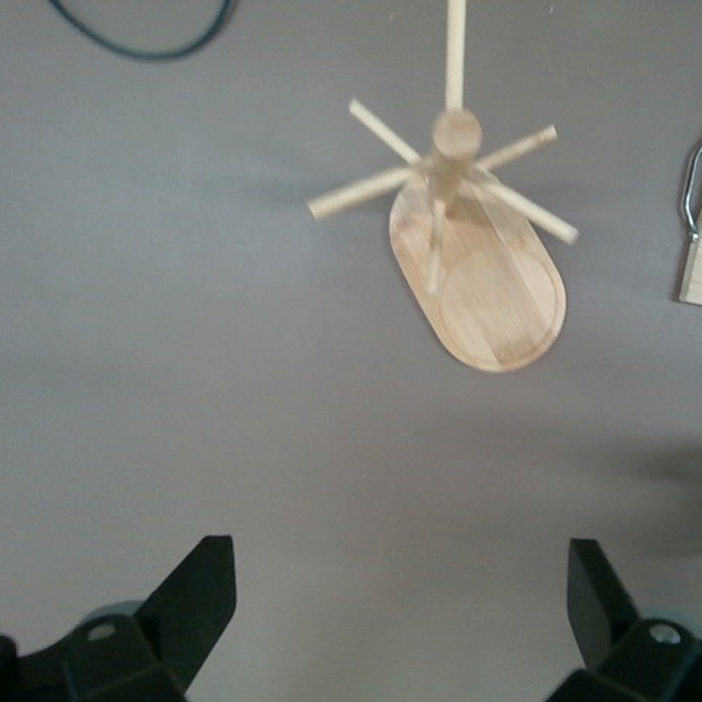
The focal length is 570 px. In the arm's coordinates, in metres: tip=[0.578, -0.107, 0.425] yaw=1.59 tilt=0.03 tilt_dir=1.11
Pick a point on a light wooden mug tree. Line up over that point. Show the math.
Light wooden mug tree: pixel (477, 280)
Where the gripper would land: (414, 374)
Offset right in the image ≈ 0.066 m
Offset up in the image ≈ 0.096 m
Image right, in the arm's axes = (cos(yaw), sin(yaw)) = (cos(1.59), sin(1.59)) = (-0.019, 1.000)
Image up, in the arm's axes = (-sin(yaw), cos(yaw)) = (-1.000, -0.019)
Move = offset right × image right + offset up × image up = 0.066 × (-0.019, 1.000) + 0.096 × (-1.000, -0.019) = (-0.097, 0.064) m
Target = tip + move = (0.578, -0.107) + (-0.097, 0.064) = (0.481, -0.043) m
Distance to move = √((-0.097)² + 0.064²) = 0.116 m
Already lined up (within 0.02 m)? 0.116 ≥ 0.02, so no
